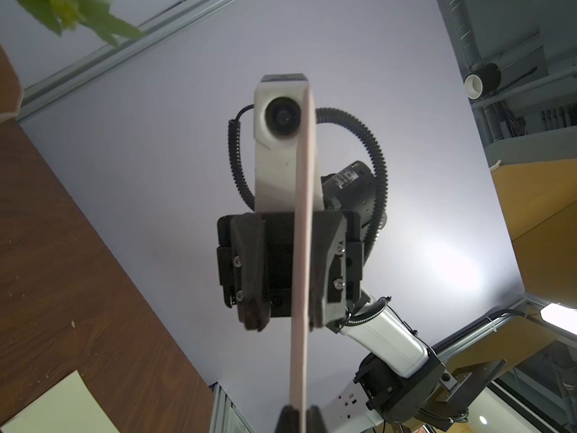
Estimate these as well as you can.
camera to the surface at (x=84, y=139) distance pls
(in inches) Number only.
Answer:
24.0
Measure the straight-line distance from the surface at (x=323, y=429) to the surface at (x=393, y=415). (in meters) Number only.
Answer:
0.408
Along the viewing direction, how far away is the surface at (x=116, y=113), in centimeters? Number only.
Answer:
61.8
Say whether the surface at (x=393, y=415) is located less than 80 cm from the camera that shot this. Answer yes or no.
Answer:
Yes.
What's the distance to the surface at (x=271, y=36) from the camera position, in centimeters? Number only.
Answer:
65.2
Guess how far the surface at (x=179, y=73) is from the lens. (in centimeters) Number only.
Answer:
63.2
